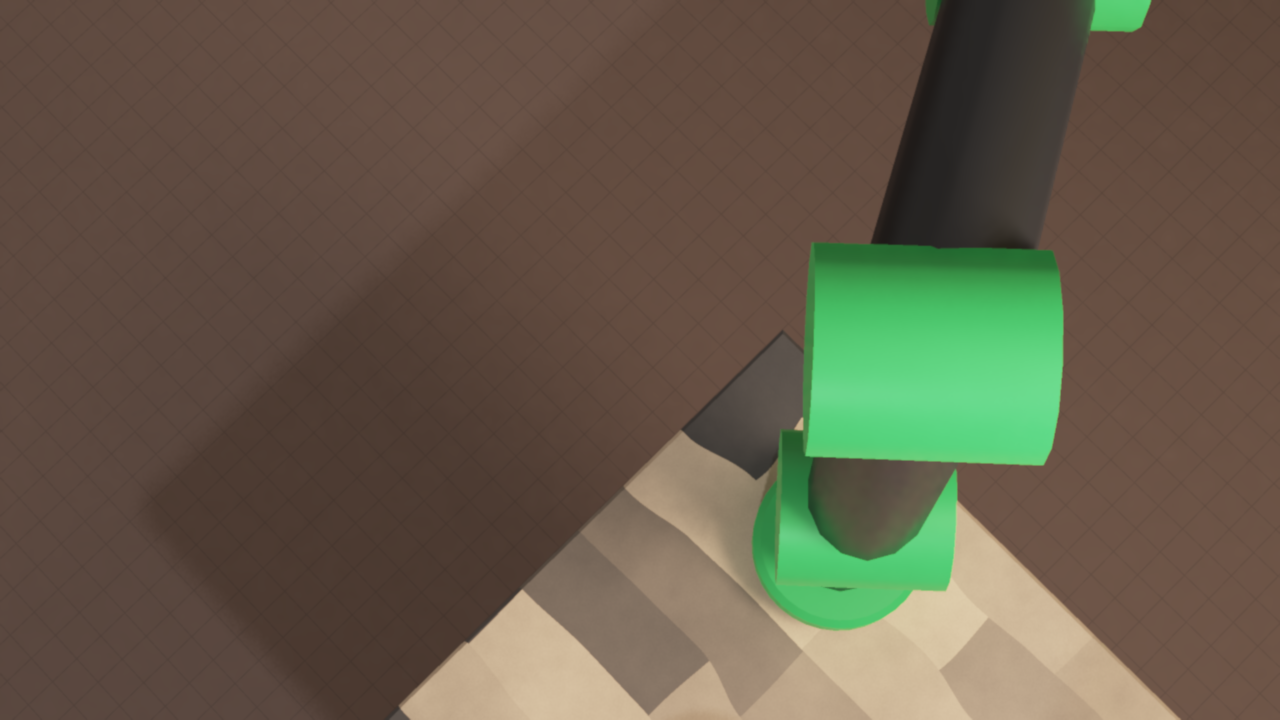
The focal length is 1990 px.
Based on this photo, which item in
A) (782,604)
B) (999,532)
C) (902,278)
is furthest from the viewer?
(999,532)

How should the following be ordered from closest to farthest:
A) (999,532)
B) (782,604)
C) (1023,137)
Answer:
1. (1023,137)
2. (782,604)
3. (999,532)

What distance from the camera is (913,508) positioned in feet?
2.478

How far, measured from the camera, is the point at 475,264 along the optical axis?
1808 mm

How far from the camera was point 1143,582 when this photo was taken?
1.737 m

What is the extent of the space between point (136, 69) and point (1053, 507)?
3.045ft

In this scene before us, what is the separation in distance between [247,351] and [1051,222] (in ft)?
2.412

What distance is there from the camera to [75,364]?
1.803m

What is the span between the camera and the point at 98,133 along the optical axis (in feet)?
6.043

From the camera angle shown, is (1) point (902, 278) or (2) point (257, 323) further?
(2) point (257, 323)

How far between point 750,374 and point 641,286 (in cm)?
72.2

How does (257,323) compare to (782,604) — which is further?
(257,323)

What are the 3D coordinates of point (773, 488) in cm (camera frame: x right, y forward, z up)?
(7.0, 103.9, -6.7)

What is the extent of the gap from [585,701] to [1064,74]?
501 mm

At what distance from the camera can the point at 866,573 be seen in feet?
2.832

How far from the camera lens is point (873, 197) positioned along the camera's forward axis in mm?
1806

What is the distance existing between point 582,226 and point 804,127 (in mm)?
222

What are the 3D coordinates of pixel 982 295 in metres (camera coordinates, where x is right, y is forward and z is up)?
(0.104, 0.607, 0.020)

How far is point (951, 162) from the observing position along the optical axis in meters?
0.644

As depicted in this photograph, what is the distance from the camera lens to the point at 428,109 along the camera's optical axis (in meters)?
1.835

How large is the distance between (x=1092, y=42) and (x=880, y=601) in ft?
3.110

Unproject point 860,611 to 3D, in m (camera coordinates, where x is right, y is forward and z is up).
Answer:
(0.113, 1.024, -0.129)

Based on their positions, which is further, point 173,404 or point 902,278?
point 173,404
